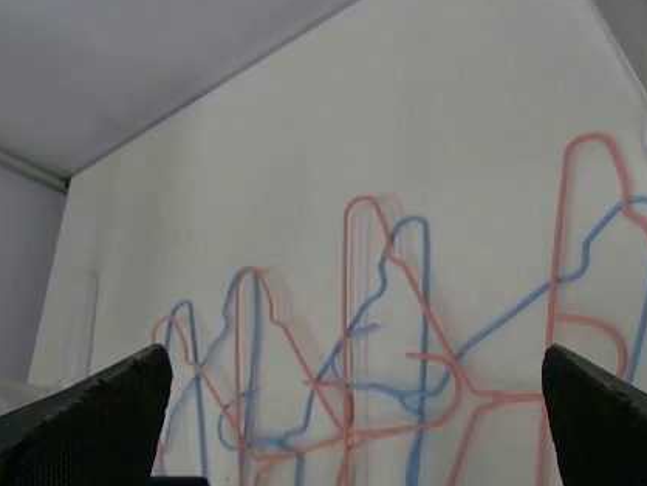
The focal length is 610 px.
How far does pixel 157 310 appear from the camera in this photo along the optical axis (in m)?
0.741

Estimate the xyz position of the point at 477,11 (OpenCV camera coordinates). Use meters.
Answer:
(0.150, -0.225, 0.588)

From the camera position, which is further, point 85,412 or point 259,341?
point 259,341

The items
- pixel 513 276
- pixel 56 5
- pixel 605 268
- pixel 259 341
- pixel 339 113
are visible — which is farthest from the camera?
pixel 56 5

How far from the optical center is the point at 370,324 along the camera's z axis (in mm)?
524

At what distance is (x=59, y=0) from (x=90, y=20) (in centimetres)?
4.0

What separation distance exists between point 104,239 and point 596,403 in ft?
2.846

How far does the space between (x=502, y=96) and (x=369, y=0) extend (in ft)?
0.842

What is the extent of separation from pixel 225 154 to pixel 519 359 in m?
0.481

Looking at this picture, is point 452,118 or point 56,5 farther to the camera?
point 56,5

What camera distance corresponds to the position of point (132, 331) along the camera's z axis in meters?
0.755

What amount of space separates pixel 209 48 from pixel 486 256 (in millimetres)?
527

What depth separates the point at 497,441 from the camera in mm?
412

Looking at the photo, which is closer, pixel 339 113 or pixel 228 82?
pixel 339 113

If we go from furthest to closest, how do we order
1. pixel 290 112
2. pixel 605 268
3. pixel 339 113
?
pixel 290 112, pixel 339 113, pixel 605 268

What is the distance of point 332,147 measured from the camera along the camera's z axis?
25.54 inches

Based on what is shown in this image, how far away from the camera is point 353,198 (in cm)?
59.8

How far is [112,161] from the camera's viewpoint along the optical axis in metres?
0.972

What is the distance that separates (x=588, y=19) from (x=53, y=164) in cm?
88.8

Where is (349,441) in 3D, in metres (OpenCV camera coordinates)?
(0.021, 0.163, 0.491)

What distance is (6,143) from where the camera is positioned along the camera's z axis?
1.017 m

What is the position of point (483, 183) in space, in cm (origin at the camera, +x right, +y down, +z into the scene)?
(13.5, -5.0, 50.5)

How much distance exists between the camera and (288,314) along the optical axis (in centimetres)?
59.3
